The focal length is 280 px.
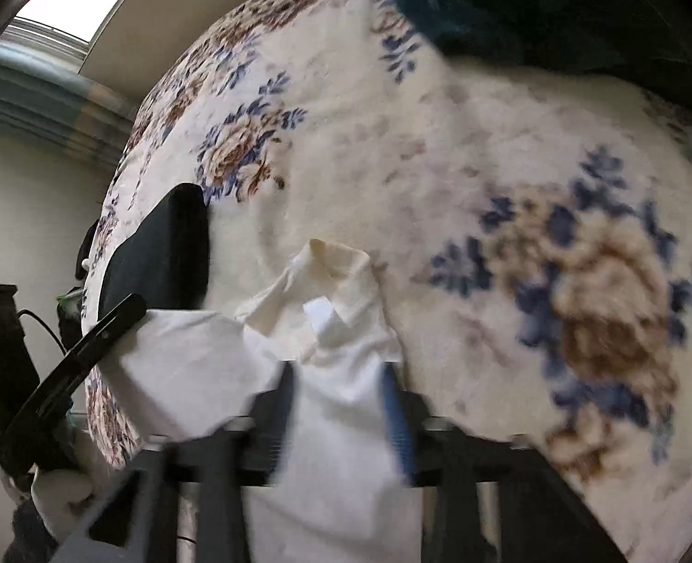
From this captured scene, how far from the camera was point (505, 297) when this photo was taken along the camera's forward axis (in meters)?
0.13

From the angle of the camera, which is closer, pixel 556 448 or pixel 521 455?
pixel 521 455

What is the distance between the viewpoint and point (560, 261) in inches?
4.55

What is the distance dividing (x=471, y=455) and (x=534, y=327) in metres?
0.09

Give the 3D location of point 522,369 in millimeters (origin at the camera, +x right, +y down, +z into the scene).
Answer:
(86, 41, 117)

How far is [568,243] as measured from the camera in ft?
0.37

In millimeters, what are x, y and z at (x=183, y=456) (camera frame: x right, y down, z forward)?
(-46, 49, 62)

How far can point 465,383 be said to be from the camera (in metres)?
0.13

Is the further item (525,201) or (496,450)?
(525,201)

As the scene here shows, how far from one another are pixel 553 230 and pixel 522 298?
4.0cm

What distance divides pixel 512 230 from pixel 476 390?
0.08 metres

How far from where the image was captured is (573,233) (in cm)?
11.3

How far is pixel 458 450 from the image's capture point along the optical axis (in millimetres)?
64

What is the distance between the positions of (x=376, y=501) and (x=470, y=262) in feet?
0.45

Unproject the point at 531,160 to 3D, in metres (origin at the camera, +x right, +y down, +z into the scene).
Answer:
(0.105, -0.070, 0.129)

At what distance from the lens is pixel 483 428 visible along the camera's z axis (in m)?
0.12

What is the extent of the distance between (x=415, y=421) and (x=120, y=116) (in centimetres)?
180.7

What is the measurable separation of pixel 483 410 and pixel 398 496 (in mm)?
65

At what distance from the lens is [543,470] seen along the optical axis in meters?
0.05

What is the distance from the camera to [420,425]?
0.251 feet
